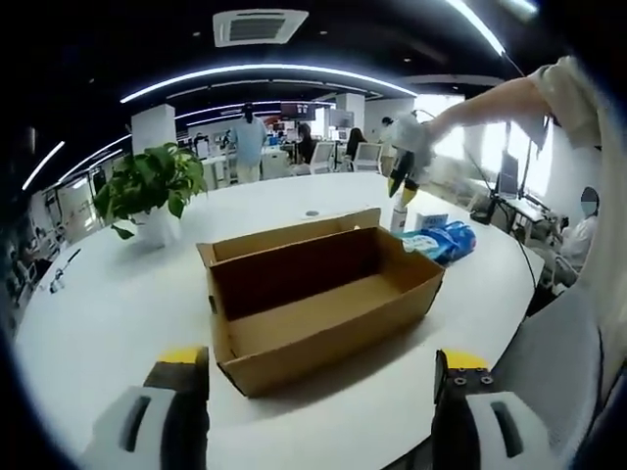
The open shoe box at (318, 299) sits 0.33 metres from the camera.
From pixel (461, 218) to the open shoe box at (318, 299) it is 0.69 metres.
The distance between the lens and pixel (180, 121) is 3.96 metres.
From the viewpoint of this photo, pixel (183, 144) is 4.15 metres away.
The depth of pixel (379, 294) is 0.34 metres.
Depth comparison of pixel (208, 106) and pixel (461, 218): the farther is pixel (208, 106).
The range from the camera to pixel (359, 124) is 5.02 metres.
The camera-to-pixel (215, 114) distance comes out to 4.33 metres.
